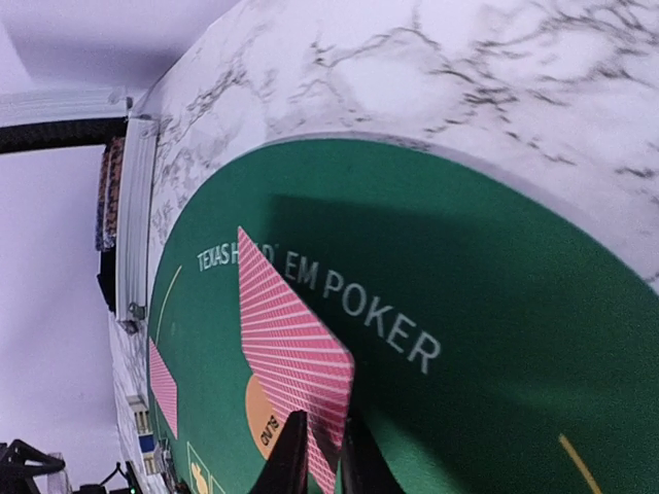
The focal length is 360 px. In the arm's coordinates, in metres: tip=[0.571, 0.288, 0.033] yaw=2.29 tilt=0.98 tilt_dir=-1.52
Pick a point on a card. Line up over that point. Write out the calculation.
Card: at (303, 367)
Spot straight below the gripper: (324, 424)
Gap right in the image ~ -0.010 m
Gap up in the image ~ 0.016 m
Image right, in the arm's axes = (cos(yaw), sin(yaw)) = (cos(2.29), sin(2.29)) = (-0.659, 0.752)
Image up, in the arm's axes = (-sin(yaw), cos(yaw)) = (-0.752, -0.659)
Move = gap right * image right + gap up * image up = -0.010 * (-0.659, 0.752) + 0.016 * (-0.752, -0.659) = (-0.005, -0.018) m
Target = tip + move = (0.571, 0.288) + (-0.005, -0.018) = (0.566, 0.270) m
Distance to move = sqrt((-0.005)**2 + (-0.018)**2) = 0.019 m
Lined up already (within 0.02 m)? 0.019 < 0.02, so yes
